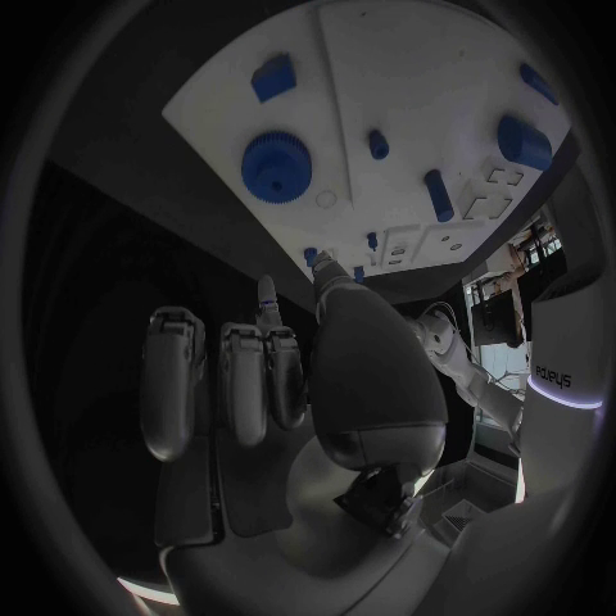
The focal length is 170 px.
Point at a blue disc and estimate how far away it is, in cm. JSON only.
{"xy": [276, 167], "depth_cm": 11.2}
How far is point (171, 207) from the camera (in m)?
0.15
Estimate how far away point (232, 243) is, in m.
0.24
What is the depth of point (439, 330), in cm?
36.7
